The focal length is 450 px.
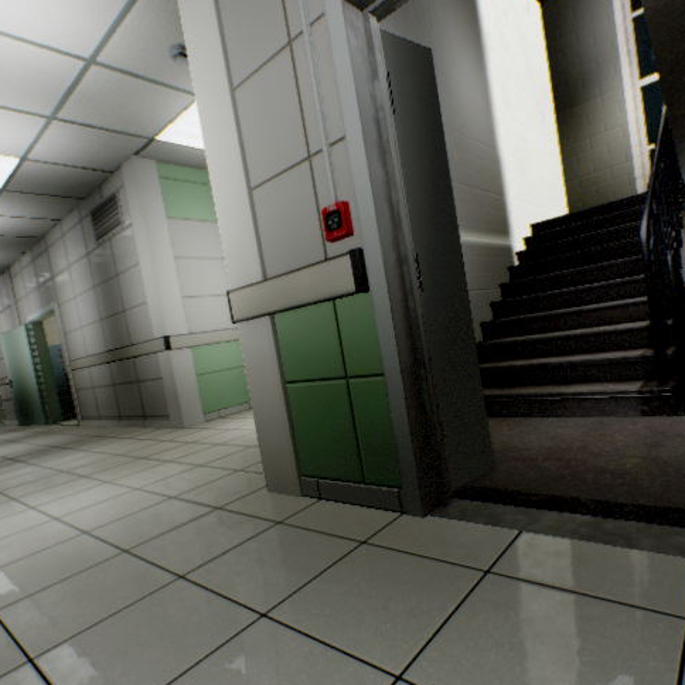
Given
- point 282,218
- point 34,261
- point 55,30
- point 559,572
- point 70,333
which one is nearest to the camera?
point 559,572

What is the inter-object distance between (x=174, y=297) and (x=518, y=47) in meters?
5.44

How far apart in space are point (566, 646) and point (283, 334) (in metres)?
1.70

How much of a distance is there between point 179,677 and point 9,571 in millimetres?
1399

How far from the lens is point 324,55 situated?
6.37 feet

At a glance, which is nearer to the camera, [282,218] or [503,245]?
[282,218]

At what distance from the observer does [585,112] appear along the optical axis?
678 centimetres

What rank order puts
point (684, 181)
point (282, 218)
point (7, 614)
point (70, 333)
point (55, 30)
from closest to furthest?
point (7, 614) → point (282, 218) → point (55, 30) → point (684, 181) → point (70, 333)

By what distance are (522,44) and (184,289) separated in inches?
216

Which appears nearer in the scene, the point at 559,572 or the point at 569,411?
the point at 559,572

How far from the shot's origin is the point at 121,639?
4.38 ft

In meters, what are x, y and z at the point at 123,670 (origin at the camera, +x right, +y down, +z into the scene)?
(-0.60, 0.90, 1.19)

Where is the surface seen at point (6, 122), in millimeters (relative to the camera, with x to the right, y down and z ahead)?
(-3154, -2053, 4276)

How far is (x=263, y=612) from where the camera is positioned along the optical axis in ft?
4.47

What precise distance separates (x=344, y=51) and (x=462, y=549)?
1.93 meters

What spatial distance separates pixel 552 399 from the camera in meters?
3.15

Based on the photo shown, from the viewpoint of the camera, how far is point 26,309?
29.3 ft

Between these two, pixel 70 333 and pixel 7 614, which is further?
pixel 70 333

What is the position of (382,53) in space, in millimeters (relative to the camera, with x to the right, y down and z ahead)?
(171, -1240, 2016)

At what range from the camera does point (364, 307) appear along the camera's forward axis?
1964 mm

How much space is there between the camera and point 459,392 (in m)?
2.17

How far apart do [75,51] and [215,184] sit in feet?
7.27

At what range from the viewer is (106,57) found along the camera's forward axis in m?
3.67
